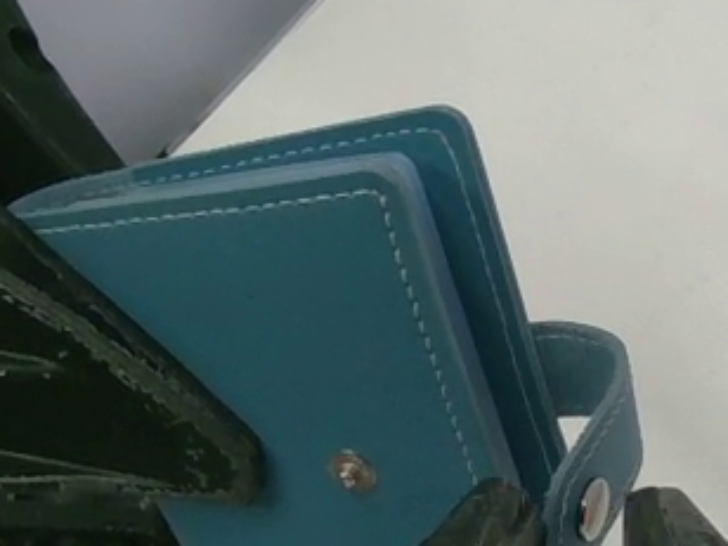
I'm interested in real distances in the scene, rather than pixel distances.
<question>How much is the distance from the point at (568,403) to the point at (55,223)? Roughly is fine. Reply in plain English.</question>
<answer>A string stretched from the point at (568,403) to the point at (55,223) would measure 88 mm.</answer>
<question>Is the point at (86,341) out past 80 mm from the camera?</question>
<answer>Yes.</answer>
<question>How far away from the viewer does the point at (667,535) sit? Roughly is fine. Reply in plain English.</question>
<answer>The camera's distance to the point at (667,535) comes out to 108 mm.</answer>
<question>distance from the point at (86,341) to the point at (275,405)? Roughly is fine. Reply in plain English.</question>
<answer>Taking depth into account, the point at (86,341) and the point at (275,405) are 31 mm apart.</answer>
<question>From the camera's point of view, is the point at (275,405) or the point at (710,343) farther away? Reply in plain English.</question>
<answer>Of the point at (710,343) and the point at (275,405), the one sitting further away is the point at (710,343).</answer>
